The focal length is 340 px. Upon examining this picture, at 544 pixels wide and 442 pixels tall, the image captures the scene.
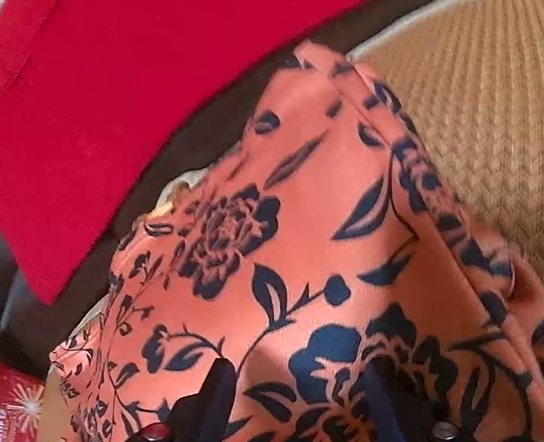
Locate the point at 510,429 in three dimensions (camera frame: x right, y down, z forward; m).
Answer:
(0.070, 0.058, 0.067)

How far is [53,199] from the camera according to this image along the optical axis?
0.478 meters

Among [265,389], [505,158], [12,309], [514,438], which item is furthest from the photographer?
[12,309]

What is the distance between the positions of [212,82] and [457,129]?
0.925 feet

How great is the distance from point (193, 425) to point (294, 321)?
0.186ft

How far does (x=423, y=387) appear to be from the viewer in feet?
0.294

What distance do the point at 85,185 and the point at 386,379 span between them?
1.624 feet

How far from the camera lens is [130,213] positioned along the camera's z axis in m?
0.470

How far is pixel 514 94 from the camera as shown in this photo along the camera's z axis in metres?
0.160

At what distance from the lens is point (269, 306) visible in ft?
0.430

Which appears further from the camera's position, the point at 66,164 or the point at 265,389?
the point at 66,164

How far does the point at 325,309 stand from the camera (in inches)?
4.61

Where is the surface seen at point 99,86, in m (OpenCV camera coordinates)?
(-0.235, -0.192, 0.401)

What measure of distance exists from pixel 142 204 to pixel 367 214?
405mm

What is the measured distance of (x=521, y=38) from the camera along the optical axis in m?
0.178

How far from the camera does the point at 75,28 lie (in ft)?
1.244

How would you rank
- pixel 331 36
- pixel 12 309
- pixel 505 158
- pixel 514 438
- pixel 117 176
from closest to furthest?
pixel 514 438 < pixel 505 158 < pixel 331 36 < pixel 117 176 < pixel 12 309

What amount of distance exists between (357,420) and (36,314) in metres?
0.717

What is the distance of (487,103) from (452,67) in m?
0.057

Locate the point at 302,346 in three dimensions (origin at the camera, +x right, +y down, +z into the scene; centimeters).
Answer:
(1.1, 4.5, 11.7)

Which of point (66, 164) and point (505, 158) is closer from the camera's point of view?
point (505, 158)

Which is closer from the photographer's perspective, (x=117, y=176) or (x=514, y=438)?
(x=514, y=438)

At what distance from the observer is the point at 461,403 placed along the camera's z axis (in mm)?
79
